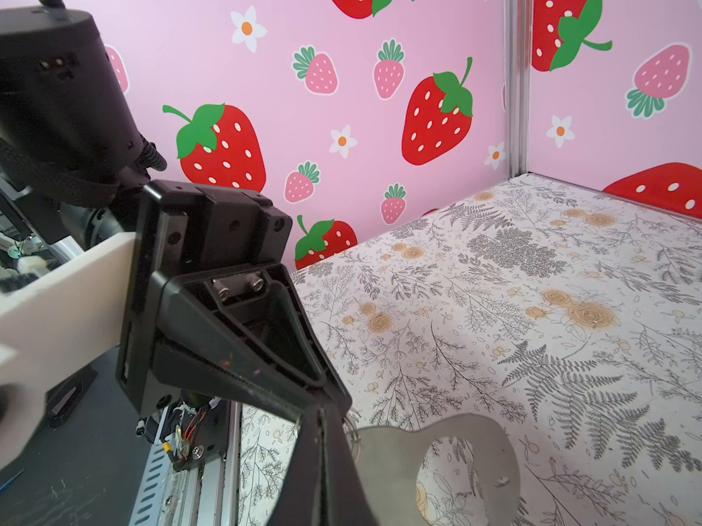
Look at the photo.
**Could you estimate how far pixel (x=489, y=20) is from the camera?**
63 centimeters

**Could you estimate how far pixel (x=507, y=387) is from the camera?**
35 centimeters

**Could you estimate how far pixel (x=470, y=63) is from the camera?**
66 centimeters

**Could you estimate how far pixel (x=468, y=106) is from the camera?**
70 centimeters

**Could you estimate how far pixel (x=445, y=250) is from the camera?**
59 centimeters

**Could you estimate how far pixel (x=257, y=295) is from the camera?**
14 centimeters

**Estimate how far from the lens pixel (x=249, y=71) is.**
54 centimeters

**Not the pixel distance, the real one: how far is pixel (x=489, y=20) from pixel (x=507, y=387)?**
67 centimeters

